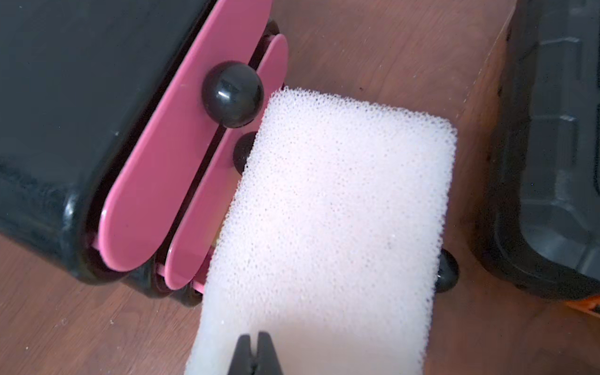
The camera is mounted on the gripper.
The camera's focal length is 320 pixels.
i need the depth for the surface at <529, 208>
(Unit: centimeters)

20.8 cm

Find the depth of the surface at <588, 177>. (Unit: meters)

0.213 m

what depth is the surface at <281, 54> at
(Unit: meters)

0.221 m

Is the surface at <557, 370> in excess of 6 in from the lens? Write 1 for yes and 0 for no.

1

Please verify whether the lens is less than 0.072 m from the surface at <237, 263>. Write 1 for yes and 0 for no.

0

